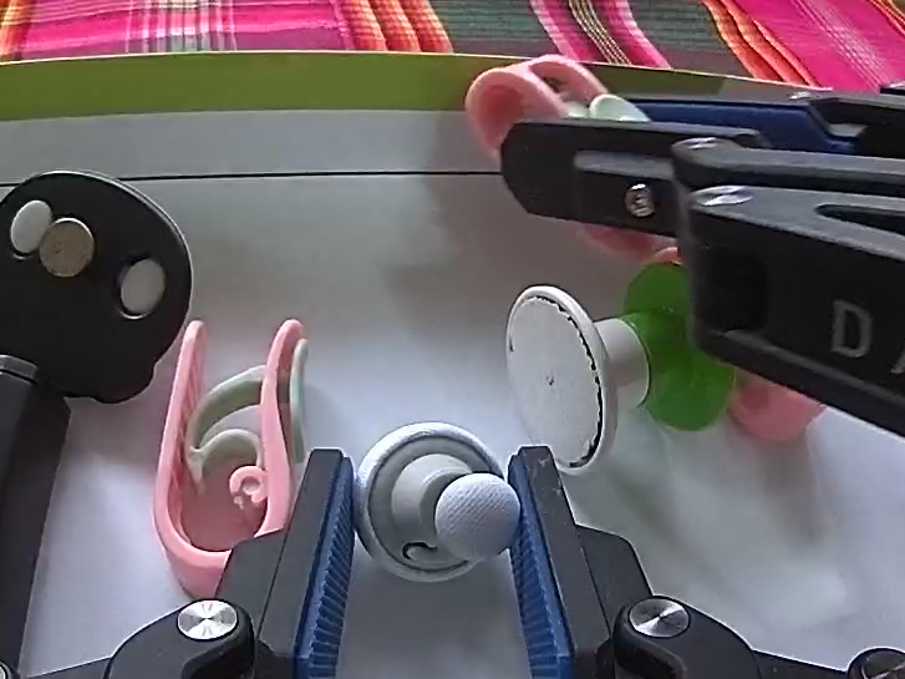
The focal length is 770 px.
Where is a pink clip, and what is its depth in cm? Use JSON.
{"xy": [258, 495], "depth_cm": 11.2}
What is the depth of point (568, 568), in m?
0.088
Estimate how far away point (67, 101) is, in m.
0.148
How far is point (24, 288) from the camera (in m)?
0.126
